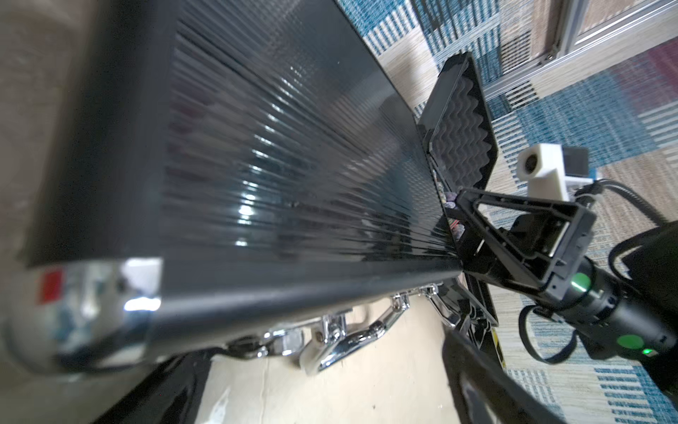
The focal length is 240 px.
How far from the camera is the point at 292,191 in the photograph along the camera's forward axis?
0.301 ft

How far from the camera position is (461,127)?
50.2 centimetres

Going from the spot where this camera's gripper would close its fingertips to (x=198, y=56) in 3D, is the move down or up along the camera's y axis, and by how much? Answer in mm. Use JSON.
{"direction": "up", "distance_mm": 94}

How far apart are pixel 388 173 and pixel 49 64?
0.570ft

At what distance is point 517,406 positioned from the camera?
0.204 ft

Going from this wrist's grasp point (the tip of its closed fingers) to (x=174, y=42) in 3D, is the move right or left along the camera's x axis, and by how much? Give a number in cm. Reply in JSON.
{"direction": "left", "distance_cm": 4.4}

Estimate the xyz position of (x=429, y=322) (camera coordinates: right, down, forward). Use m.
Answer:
(0.134, 0.143, 0.310)

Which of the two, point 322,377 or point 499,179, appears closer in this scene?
point 322,377

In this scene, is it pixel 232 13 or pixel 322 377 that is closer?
pixel 232 13

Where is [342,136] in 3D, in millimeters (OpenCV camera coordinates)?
(8, -36, 133)

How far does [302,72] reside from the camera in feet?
0.38

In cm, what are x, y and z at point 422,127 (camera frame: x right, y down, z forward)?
(17.3, -13.6, 43.4)

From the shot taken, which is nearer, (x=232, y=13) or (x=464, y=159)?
(x=232, y=13)

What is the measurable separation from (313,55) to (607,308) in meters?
0.30

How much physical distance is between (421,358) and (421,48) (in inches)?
23.55

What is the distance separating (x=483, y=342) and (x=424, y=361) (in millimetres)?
364

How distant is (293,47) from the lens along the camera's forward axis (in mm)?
117

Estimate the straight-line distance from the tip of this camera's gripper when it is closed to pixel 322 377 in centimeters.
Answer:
6.2

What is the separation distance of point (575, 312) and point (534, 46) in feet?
2.29

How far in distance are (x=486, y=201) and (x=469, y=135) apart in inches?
15.65

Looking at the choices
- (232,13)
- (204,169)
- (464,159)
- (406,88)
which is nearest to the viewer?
(204,169)

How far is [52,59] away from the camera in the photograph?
0.09 meters

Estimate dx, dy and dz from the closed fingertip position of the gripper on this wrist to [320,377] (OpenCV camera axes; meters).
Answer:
(-0.004, 0.043, 0.043)

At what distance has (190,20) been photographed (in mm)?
75

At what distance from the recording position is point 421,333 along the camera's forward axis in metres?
0.28

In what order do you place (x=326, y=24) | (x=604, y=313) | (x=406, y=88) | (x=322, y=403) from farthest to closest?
1. (x=406, y=88)
2. (x=604, y=313)
3. (x=326, y=24)
4. (x=322, y=403)

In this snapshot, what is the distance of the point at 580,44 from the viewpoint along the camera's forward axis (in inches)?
23.78
